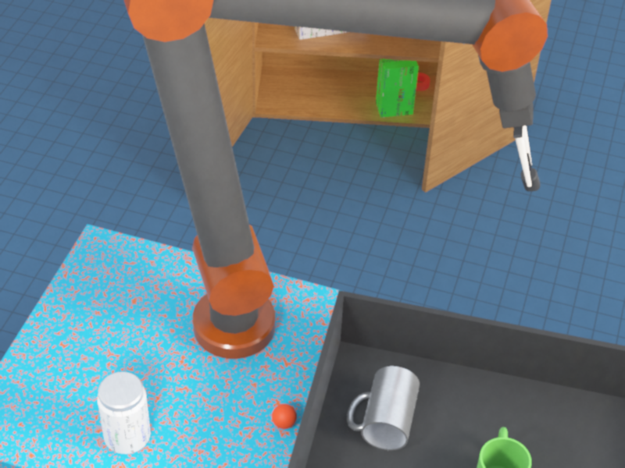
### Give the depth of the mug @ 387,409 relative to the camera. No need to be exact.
1.9 meters.

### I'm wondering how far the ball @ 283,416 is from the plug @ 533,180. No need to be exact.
0.6 meters.

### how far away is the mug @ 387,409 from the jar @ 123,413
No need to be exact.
0.4 meters.

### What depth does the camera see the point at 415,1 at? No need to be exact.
1.7 meters.

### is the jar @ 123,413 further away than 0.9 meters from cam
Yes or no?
Yes.

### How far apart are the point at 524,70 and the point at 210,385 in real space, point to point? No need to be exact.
0.7 meters.

